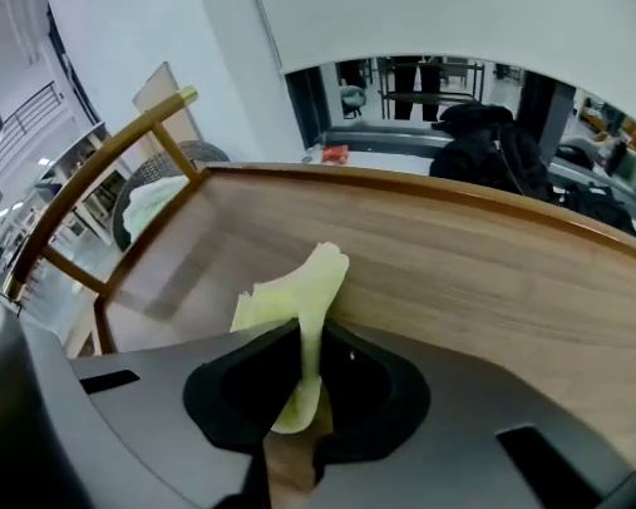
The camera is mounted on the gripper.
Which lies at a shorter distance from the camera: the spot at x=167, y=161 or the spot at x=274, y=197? the spot at x=274, y=197
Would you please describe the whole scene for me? A gripper with black fingertips is holding a thin, pale yellow-green item above a wood-grain surface. A curved wooden rail stands at the left, with a woven chair behind it. White walls and an opening onto a room with some furniture fill the background.
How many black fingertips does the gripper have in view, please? There are two black fingertips in view.
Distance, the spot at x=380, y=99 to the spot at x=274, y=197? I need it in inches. 58.3 inches
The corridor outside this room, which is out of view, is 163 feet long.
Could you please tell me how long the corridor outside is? It is 163 feet long.
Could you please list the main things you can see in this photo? I can see a gripper holding a pale yellow-green item, a wooden surface with a raised edge, a curved wooden rail, dark items piled on the right, and a room in the background.
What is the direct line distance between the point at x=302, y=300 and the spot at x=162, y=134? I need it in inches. 12.0 inches
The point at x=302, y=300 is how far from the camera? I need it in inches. 4.8 inches
